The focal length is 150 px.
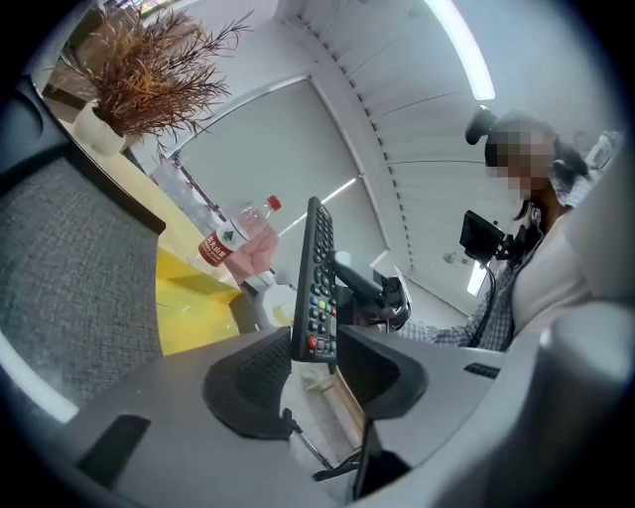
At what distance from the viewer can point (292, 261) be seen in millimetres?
2383

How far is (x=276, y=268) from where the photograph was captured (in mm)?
2314

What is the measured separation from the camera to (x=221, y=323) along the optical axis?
0.236m

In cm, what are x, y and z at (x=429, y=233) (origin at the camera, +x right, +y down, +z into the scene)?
(203.3, -35.7, 228.6)

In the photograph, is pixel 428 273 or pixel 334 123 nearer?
pixel 334 123

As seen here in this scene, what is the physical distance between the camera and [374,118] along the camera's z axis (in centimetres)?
163.6

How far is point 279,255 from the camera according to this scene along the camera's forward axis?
7.428 feet

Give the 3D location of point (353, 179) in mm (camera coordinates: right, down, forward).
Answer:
(646, -1246, 2308)

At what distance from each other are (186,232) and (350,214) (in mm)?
2490

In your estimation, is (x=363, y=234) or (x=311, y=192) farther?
(x=363, y=234)

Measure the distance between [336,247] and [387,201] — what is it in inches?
47.95

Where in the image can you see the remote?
(318, 278)

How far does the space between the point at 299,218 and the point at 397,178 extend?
1.737 m

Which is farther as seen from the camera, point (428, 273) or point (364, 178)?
point (428, 273)

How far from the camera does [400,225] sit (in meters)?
2.757

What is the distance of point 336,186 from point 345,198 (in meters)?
0.268

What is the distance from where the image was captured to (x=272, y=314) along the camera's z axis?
1753 millimetres

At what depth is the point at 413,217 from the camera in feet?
7.883
